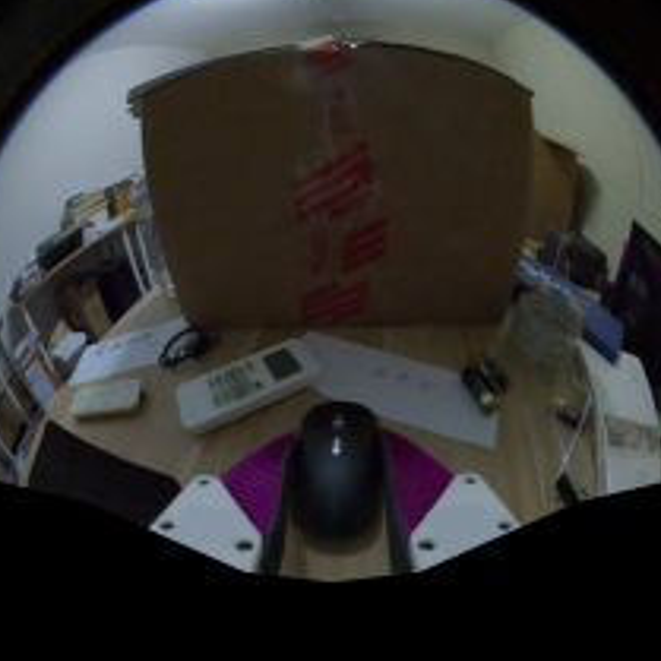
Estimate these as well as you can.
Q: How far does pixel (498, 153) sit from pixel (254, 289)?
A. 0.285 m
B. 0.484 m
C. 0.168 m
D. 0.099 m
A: A. 0.285 m
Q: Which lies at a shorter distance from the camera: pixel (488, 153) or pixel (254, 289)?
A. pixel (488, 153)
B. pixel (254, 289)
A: A. pixel (488, 153)
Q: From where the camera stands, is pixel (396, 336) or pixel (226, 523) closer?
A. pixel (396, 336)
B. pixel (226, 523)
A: B. pixel (226, 523)
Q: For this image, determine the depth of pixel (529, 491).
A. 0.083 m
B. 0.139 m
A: B. 0.139 m
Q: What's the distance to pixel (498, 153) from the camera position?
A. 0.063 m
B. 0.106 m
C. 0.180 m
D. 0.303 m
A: C. 0.180 m
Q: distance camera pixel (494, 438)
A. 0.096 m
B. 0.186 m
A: B. 0.186 m
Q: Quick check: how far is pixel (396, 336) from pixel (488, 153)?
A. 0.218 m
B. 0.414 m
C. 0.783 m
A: A. 0.218 m
